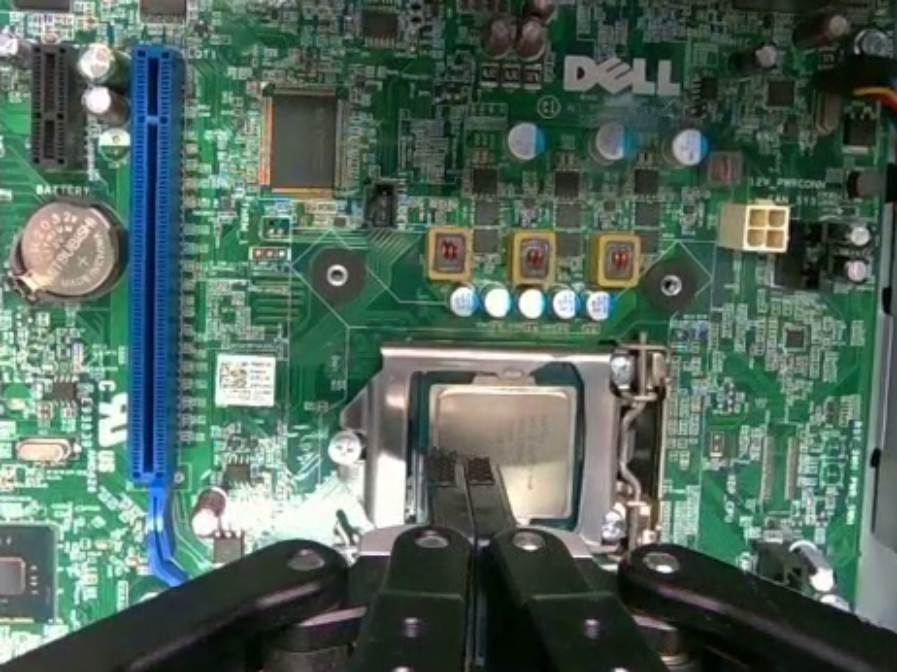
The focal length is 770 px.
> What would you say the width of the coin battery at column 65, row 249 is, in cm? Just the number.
2.3
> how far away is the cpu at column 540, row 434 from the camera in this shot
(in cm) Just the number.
16.9
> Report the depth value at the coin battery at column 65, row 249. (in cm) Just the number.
16.1
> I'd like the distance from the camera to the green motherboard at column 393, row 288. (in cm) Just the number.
17.1
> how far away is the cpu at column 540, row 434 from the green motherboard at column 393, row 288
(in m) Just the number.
0.046
